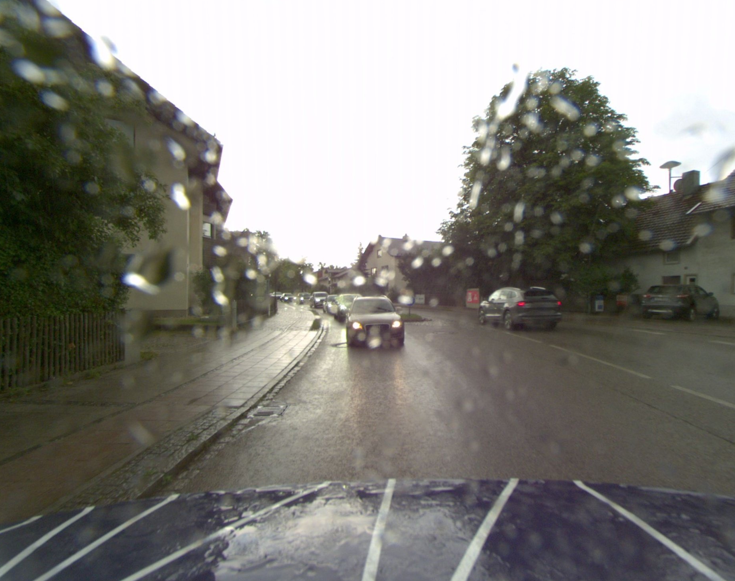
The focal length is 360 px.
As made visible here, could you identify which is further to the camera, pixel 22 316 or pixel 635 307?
pixel 635 307

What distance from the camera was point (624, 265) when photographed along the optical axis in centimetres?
2119

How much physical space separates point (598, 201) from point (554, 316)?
979 cm

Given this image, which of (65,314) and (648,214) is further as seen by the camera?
(648,214)

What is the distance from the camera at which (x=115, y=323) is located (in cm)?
738

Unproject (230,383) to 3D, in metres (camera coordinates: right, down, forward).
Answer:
(-2.52, 1.75, 6.92)

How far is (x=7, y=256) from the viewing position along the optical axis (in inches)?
208

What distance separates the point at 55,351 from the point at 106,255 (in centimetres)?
212

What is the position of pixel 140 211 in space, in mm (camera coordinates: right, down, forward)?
(-3982, -1381, 6785)

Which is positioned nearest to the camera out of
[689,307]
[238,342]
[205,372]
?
[205,372]

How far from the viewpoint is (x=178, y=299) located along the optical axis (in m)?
17.2

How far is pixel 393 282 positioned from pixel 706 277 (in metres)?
39.5

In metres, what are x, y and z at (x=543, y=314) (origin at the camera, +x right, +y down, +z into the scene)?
(5.75, 0.81, 11.36)

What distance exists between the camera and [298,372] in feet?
26.2

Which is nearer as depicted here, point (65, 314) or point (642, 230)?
point (65, 314)

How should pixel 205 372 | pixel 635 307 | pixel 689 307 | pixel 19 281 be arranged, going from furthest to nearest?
pixel 635 307 → pixel 689 307 → pixel 205 372 → pixel 19 281

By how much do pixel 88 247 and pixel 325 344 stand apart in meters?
6.79

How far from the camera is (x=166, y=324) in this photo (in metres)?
14.4

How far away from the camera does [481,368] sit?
7.47m

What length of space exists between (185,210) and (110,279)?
35.9 ft

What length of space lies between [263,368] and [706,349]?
35.9 feet

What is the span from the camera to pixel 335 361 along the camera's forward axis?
8.96 meters

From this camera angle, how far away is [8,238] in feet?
17.6
